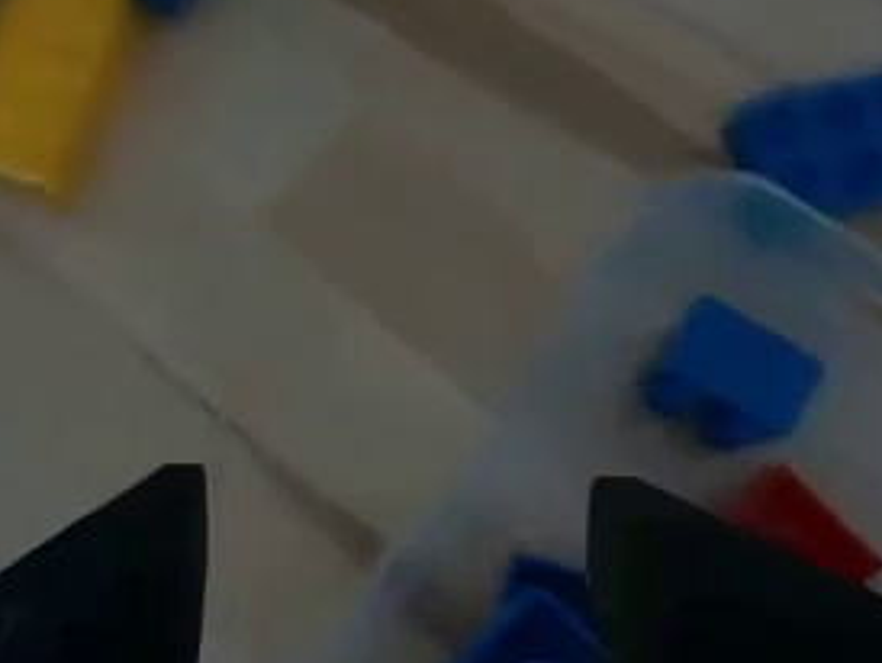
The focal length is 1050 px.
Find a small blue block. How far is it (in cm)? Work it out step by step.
Location: (729, 381)
Opposite edges: (667, 344), (797, 421)
Span in the image = √((797 - 667)² + (421 - 344)²) = 151 px
True span ≈ 3.3 cm
Distance from the camera = focal length × true span / span in the image = 1050 × 3.3 / 151 = 22.9 cm
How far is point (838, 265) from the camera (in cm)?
27.3
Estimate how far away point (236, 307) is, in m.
0.29
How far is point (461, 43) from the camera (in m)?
0.30
